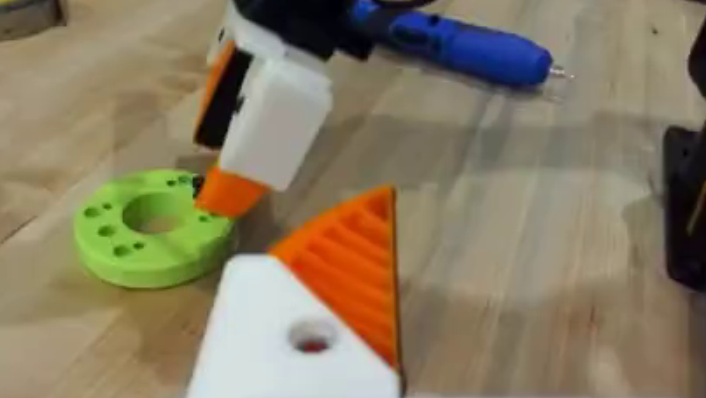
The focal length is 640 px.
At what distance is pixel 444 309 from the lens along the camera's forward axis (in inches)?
14.62

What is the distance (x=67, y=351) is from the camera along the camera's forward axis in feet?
1.082

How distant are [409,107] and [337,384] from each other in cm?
44.4

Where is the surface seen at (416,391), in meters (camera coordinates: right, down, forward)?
(0.033, 0.098, 0.328)

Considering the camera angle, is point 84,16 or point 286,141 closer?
point 286,141

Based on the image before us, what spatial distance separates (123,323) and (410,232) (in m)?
0.181

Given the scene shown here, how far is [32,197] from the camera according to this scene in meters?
0.414

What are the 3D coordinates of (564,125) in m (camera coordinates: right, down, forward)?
(0.187, -0.065, 0.548)

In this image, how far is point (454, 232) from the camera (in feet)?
1.396

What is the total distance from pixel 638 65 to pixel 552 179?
263 mm

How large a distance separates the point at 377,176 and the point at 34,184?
0.737ft

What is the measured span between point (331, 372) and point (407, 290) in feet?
0.873

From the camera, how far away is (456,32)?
1.898ft

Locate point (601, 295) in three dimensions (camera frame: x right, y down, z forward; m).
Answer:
(0.156, 0.060, 0.391)

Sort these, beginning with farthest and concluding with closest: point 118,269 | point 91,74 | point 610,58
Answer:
point 610,58
point 91,74
point 118,269

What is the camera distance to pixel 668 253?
422mm

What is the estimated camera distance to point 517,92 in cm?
58.4

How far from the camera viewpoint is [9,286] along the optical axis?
0.358 m

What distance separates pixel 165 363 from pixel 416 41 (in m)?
0.382

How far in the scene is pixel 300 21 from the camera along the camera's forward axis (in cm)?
29.9

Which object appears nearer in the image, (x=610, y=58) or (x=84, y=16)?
(x=84, y=16)

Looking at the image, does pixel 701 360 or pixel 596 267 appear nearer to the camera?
pixel 701 360

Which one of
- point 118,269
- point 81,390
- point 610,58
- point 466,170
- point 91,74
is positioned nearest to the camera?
point 81,390
